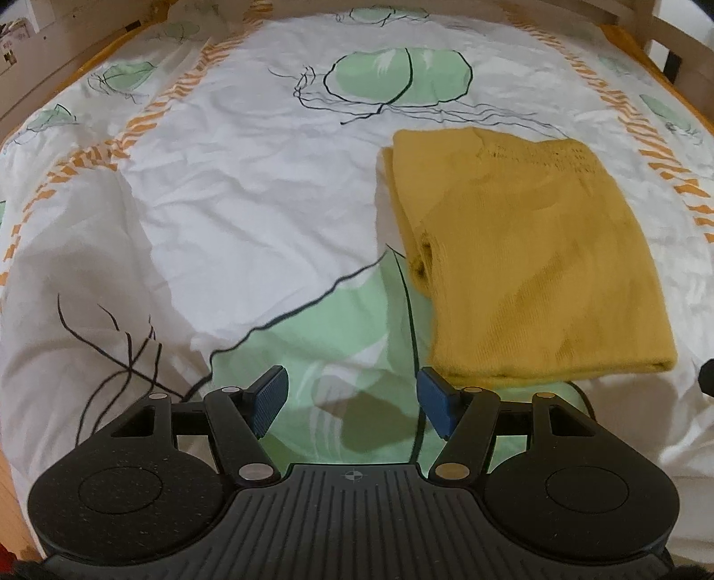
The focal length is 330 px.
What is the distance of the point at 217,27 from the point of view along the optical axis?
622mm

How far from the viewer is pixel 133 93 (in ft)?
1.538

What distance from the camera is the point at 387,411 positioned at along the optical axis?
0.155 metres

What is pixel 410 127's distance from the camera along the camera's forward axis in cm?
31.2

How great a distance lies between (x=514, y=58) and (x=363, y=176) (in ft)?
1.527

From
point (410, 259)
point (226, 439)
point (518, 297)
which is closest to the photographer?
point (226, 439)

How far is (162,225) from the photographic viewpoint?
0.251 meters

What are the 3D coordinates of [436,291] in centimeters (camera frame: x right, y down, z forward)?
(4.0, -0.3, 15.5)

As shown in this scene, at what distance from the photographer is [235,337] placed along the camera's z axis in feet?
0.641

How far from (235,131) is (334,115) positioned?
111 millimetres

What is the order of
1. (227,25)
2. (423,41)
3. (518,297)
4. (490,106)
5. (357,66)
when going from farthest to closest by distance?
(227,25) → (423,41) → (357,66) → (490,106) → (518,297)

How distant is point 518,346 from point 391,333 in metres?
0.072

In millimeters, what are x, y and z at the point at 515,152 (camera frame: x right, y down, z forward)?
(134, -119, 230)

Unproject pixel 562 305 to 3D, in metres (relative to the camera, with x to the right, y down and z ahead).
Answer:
(0.117, 0.004, 0.159)

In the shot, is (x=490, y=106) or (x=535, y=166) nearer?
(x=535, y=166)

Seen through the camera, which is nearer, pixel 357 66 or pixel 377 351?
pixel 377 351

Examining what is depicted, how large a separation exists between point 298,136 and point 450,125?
16.2 centimetres

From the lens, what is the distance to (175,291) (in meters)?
0.214

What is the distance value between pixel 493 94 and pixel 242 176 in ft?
1.113

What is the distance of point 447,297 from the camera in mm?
153

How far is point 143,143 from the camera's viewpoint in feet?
1.120

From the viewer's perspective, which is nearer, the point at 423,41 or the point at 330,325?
the point at 330,325

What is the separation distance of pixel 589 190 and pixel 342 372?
8.92 inches
